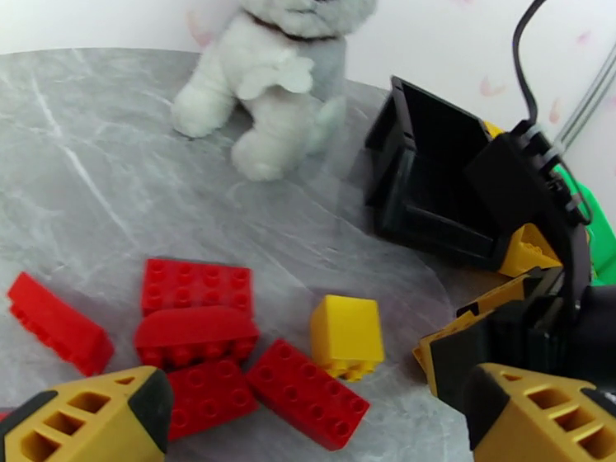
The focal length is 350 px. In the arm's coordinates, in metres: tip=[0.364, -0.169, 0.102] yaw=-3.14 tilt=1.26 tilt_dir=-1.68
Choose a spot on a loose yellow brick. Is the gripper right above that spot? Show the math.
Loose yellow brick: at (346, 336)
Where the gripper would land: (262, 429)
Error right in the picture ≈ 0.036 m
Error up in the picture ≈ 0.050 m
Picture right, in the arm's axes = (cos(yaw), sin(yaw)) = (cos(-3.14), sin(-3.14)) = (-1.000, -0.002)
Picture up, in the arm's axes = (-sin(yaw), cos(yaw)) = (0.002, -1.000)
Move = error right × picture right + error up × picture up = 0.036 × (-1.000, -0.002) + 0.050 × (0.002, -1.000) = (-0.036, -0.050) m
New position = tip + move = (0.364, -0.169) + (-0.036, -0.050) = (0.328, -0.219) m
Length of the move = √((-0.036)² + (-0.050)²) = 0.062 m
Lined up (within 0.02 m)? 0.062 ≥ 0.02, so no
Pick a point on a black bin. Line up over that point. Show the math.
Black bin: at (429, 167)
Where the gripper would land: (262, 429)
Error right in the picture ≈ 0.163 m
Error up in the picture ≈ 0.282 m
Picture right, in the arm's axes = (cos(yaw), sin(yaw)) = (cos(-3.14), sin(-3.14)) = (-1.000, -0.002)
Picture up, in the arm's axes = (-sin(yaw), cos(yaw)) = (0.002, -1.000)
Move = error right × picture right + error up × picture up = 0.163 × (-1.000, -0.002) + 0.282 × (0.002, -1.000) = (-0.162, -0.282) m
New position = tip + move = (0.364, -0.169) + (-0.162, -0.282) = (0.202, -0.451) m
Length of the move = √((-0.162)² + (-0.282)²) = 0.325 m
Already lined up (within 0.02 m)? 0.325 ≥ 0.02, so no
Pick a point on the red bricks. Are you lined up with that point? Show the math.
Red bricks: at (199, 332)
Where the gripper would land: (262, 429)
Error right in the picture ≈ -0.040 m
Error up in the picture ≈ 0.038 m
Picture right, in the arm's axes = (cos(yaw), sin(yaw)) = (cos(-3.14), sin(-3.14)) = (-1.000, -0.002)
Picture up, in the arm's axes = (-sin(yaw), cos(yaw)) = (0.002, -1.000)
Move = error right × picture right + error up × picture up = -0.040 × (-1.000, -0.002) + 0.038 × (0.002, -1.000) = (0.040, -0.038) m
New position = tip + move = (0.364, -0.169) + (0.040, -0.038) = (0.404, -0.207) m
Length of the move = √(0.040² + (-0.038)²) = 0.055 m
Lined up (within 0.02 m)? 0.055 ≥ 0.02, so no
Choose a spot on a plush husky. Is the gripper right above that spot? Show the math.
Plush husky: at (280, 68)
Where the gripper would land: (262, 429)
Error right in the picture ≈ -0.031 m (as if seen from straight overhead; perspective puts the point's pixel right of the landing spot)
Error up in the picture ≈ 0.197 m
Picture right, in the arm's axes = (cos(yaw), sin(yaw)) = (cos(-3.14), sin(-3.14)) = (-1.000, -0.002)
Picture up, in the arm's axes = (-sin(yaw), cos(yaw)) = (0.002, -1.000)
Move = error right × picture right + error up × picture up = -0.031 × (-1.000, -0.002) + 0.197 × (0.002, -1.000) = (0.031, -0.197) m
New position = tip + move = (0.364, -0.169) + (0.031, -0.197) = (0.395, -0.366) m
Length of the move = √(0.031² + (-0.197)²) = 0.199 m
Lined up (within 0.02 m)? 0.199 ≥ 0.02, so no
